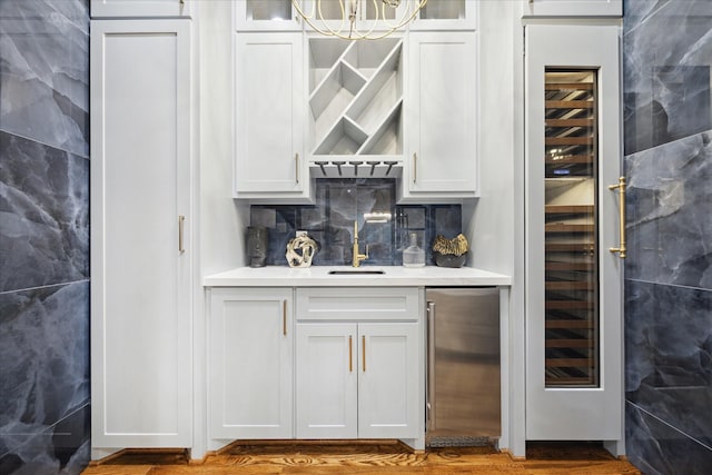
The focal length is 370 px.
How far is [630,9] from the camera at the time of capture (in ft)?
5.40

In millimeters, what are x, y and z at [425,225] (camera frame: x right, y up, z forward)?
(449, 79, 2395)

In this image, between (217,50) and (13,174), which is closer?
(13,174)

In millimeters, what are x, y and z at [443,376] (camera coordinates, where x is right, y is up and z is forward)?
(403, -641, 1710)

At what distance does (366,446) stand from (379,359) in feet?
1.55

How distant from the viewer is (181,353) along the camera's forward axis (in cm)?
166

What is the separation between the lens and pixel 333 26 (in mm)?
2000

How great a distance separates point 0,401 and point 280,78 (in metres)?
1.77

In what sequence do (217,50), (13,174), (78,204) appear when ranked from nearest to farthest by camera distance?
1. (13,174)
2. (78,204)
3. (217,50)

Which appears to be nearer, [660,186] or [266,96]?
[660,186]

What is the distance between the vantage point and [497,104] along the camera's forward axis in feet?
6.08

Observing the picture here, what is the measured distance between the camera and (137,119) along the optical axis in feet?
5.41

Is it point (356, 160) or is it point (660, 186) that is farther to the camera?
point (356, 160)

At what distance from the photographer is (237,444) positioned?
184 cm

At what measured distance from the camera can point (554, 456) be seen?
1.74 meters

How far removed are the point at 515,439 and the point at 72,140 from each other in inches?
92.1

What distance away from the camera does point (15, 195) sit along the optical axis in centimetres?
129

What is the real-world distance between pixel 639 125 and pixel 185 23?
203 cm

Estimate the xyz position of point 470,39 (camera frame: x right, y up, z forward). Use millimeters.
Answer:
(603, 1048, 1962)

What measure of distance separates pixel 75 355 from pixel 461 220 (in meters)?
2.13

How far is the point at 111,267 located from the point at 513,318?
183cm

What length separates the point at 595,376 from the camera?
171 cm

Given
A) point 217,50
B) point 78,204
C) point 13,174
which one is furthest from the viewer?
point 217,50
